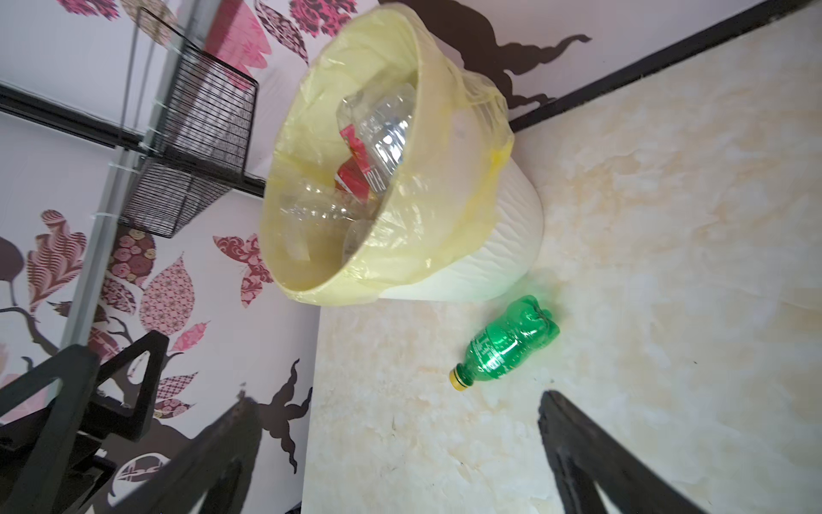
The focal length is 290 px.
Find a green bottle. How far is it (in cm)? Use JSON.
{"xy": [523, 330], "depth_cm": 35.4}
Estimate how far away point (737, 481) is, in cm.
25.2
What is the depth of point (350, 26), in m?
0.296
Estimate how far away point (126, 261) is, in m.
0.562
